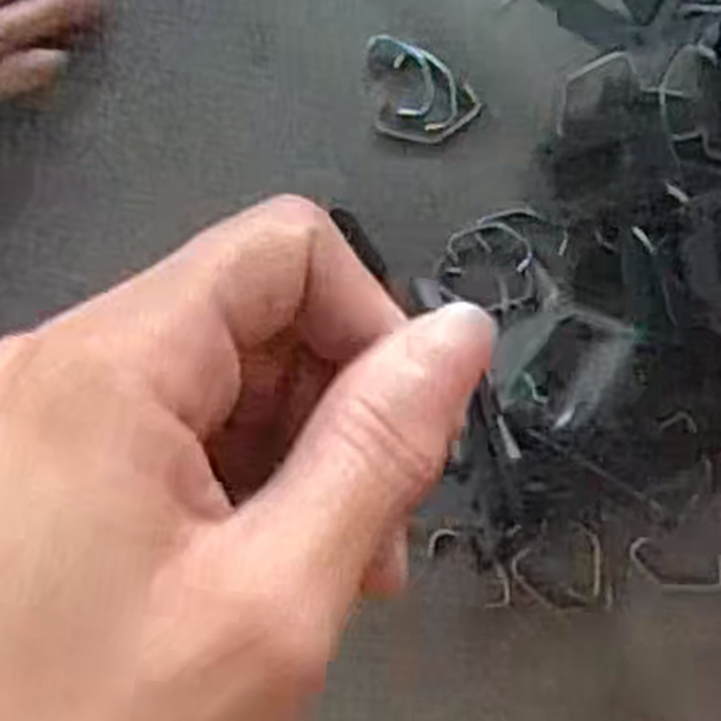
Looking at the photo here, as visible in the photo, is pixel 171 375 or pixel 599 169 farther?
pixel 599 169

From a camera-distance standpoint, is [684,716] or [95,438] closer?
[95,438]

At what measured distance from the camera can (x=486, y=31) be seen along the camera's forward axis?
1.354 feet

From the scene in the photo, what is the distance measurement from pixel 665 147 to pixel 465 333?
266mm

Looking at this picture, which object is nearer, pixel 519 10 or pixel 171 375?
pixel 171 375

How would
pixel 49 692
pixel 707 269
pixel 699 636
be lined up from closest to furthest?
pixel 49 692, pixel 707 269, pixel 699 636

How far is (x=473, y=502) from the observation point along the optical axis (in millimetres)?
423

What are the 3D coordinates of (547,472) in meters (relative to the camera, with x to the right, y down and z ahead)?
(0.072, 0.043, 0.421)

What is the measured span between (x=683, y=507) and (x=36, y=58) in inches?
11.90

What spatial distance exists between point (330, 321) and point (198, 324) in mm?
23

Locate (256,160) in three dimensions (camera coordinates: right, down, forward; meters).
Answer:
(-0.040, -0.078, 0.428)

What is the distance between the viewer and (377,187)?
16.70 inches

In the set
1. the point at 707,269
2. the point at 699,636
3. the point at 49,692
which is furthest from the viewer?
the point at 699,636

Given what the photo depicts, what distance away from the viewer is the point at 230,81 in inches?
16.85

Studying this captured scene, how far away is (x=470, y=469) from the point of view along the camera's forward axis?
16.54 inches

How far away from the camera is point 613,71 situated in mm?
405

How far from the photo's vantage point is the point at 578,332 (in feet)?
1.14

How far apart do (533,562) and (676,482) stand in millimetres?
63

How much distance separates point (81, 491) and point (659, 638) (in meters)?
0.34

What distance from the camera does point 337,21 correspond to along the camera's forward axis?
41.8cm

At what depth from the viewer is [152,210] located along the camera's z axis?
432 millimetres

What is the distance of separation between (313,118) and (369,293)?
265 mm

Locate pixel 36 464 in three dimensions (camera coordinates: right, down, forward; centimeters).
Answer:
(-4.0, 1.3, 14.1)
